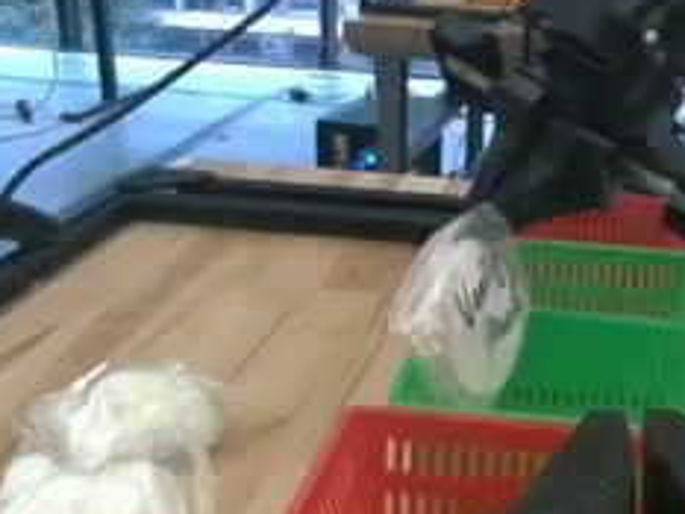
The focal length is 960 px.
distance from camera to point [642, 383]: 19 inches
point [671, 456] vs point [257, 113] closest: point [671, 456]
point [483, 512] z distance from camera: 16 inches
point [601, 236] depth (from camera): 26 inches
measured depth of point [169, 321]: 25 inches
